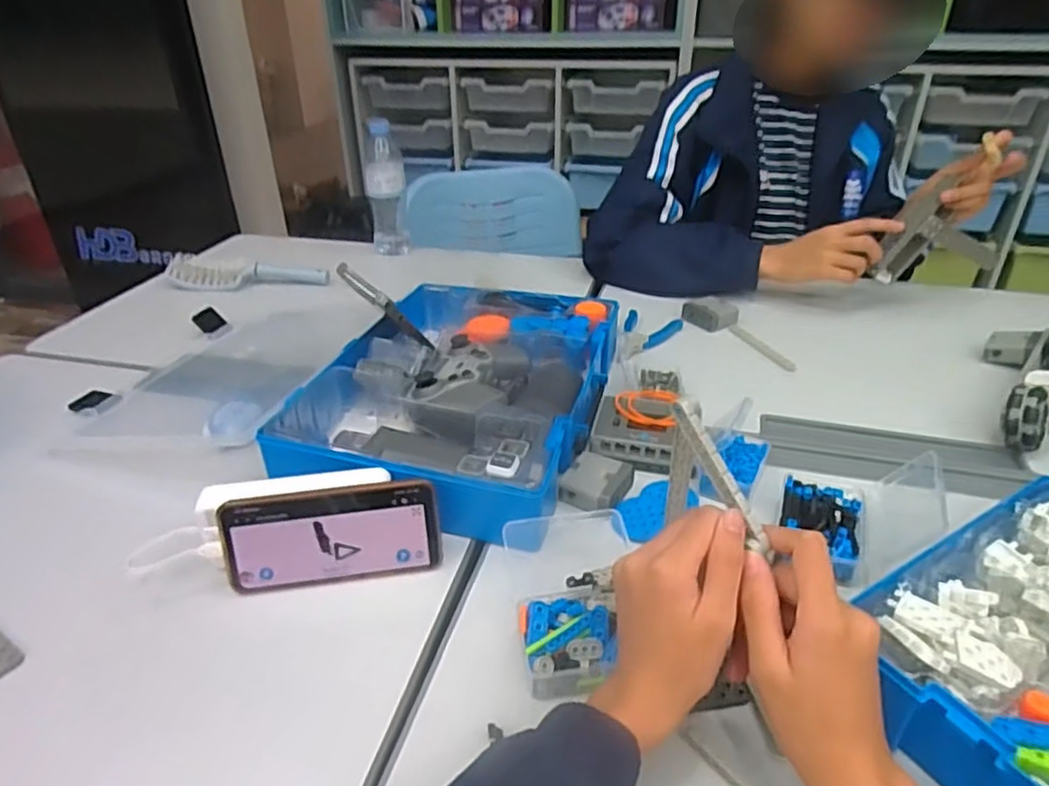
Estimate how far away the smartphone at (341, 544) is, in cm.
52.8
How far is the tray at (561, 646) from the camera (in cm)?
46.9
